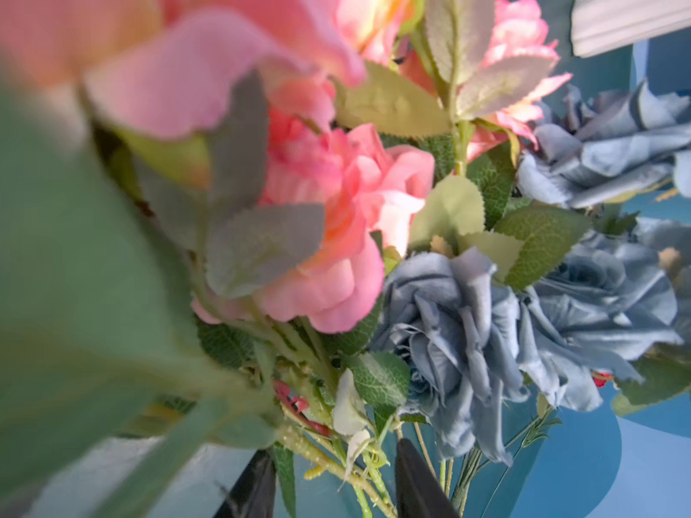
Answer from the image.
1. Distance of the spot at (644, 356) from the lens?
14.0 cm
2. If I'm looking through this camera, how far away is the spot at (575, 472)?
50.8 cm
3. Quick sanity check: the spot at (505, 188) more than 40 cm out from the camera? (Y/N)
N
